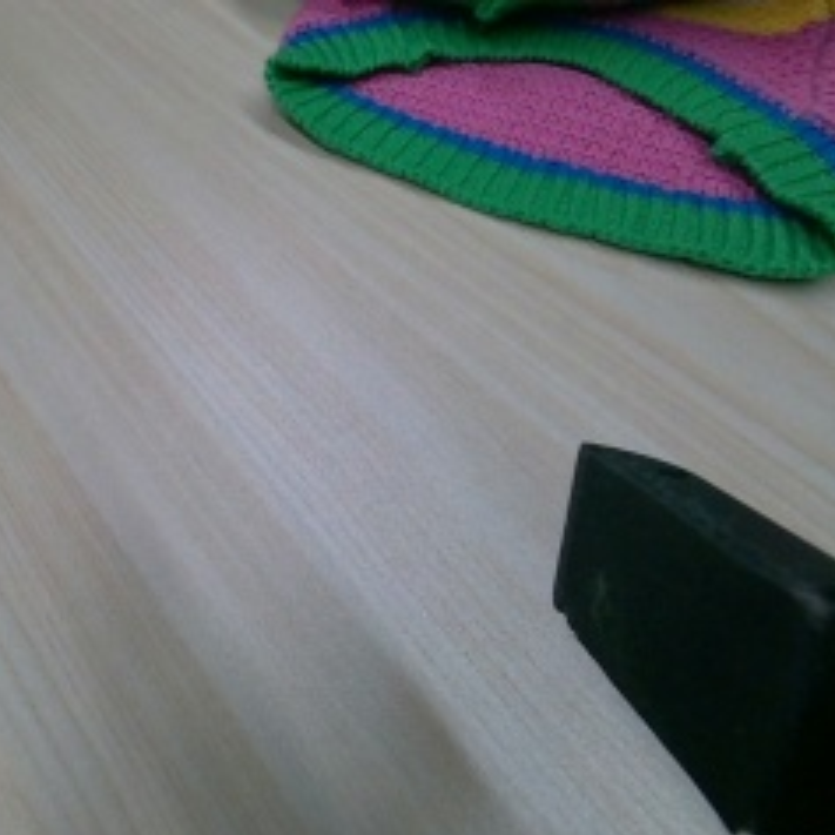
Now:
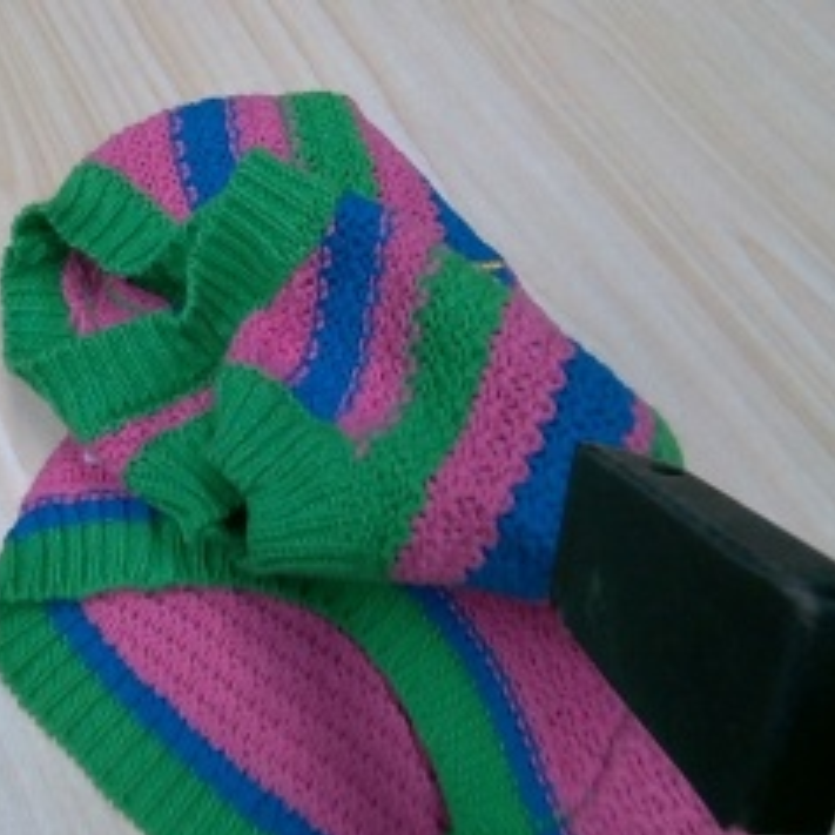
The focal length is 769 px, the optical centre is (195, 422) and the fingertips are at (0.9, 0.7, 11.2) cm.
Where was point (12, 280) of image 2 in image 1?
out of view
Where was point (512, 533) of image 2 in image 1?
out of view
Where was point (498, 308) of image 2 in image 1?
out of view
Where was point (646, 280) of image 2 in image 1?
out of view
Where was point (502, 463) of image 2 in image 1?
out of view
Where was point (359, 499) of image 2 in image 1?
out of view
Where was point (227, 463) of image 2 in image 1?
out of view
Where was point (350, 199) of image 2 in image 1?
out of view
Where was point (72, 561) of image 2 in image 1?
[341, 49]
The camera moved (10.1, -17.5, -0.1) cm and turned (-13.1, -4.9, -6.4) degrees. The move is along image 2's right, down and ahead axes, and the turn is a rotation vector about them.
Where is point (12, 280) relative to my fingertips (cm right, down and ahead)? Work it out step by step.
Same point in image 1: out of view, so can't triangulate
Estimated depth: about 19.3 cm
Right of the camera = (x - centre x) * depth / focal length = (12 - 195) * 19.3 / 769 = -4.6 cm
Down from the camera = (y - centre y) * depth / focal length = (280 - 422) * 19.3 / 769 = -3.6 cm
Offset = (right, down, depth) - fingertips = (-4.6, -3.6, 19.3) - (0.9, 0.7, 11.2) = (-5.5, -4.3, 8.1) cm
Would the fingertips close on that exact spot? no
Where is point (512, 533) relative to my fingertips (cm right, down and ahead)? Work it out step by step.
Same point in image 1: out of view, so can't triangulate
Estimated depth: about 14.1 cm
Right of the camera = (x - centre x) * depth / focal length = (512 - 195) * 14.1 / 769 = 5.8 cm
Down from the camera = (y - centre y) * depth / focal length = (533 - 422) * 14.1 / 769 = 2.0 cm
Offset = (right, down, depth) - fingertips = (5.8, 2.0, 14.1) - (0.9, 0.7, 11.2) = (4.9, 1.3, 2.9) cm
Would the fingertips close on that exact spot? no
